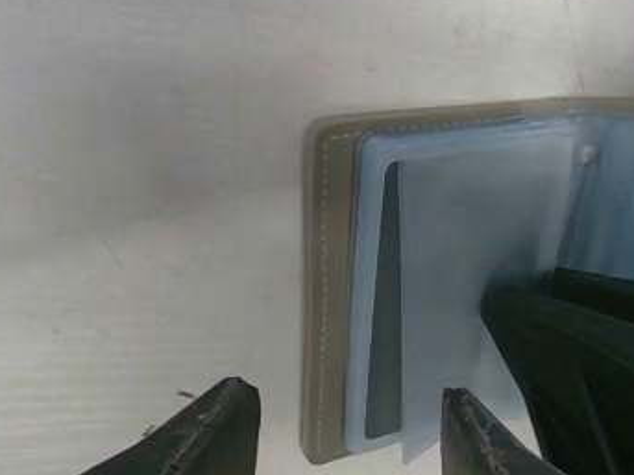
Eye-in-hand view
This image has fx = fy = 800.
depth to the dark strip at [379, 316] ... 21.9 centimetres
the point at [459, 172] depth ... 20.4 centimetres
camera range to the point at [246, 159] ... 19.3 centimetres
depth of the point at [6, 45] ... 16.6 centimetres
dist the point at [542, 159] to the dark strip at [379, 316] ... 6.1 centimetres
